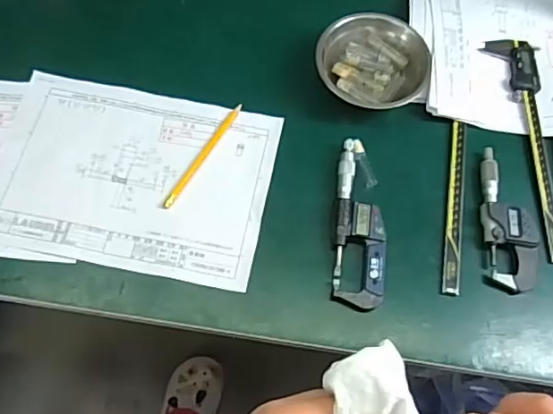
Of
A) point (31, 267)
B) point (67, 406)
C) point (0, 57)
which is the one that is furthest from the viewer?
point (67, 406)

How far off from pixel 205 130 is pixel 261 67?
0.511 ft

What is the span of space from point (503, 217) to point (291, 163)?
230 millimetres

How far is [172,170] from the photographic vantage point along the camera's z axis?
62.9cm

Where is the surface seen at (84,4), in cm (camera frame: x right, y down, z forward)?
(-25.3, -26.7, 75.6)

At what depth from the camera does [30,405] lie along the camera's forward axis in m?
1.149

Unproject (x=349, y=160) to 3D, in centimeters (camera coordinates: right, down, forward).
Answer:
(7.8, -5.0, 61.5)

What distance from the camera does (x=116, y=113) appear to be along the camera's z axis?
2.122 ft

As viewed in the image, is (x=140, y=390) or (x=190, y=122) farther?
(x=140, y=390)

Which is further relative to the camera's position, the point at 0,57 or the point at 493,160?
the point at 0,57

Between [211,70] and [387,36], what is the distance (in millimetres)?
235

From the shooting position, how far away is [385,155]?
647mm

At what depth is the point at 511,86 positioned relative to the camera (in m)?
0.668

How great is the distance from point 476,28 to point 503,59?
51mm

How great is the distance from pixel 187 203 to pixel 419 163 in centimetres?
25.9

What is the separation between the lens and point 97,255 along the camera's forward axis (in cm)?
58.5

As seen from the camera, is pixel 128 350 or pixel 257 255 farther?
pixel 128 350

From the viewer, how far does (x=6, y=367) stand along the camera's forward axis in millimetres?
1144

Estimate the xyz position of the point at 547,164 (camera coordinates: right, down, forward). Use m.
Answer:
(0.300, -0.048, 0.632)

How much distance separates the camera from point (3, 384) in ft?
3.760

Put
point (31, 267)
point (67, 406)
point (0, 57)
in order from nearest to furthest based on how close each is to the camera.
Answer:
point (31, 267) < point (0, 57) < point (67, 406)

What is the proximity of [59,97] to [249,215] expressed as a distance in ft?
0.843

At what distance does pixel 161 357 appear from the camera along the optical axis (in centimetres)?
116.6
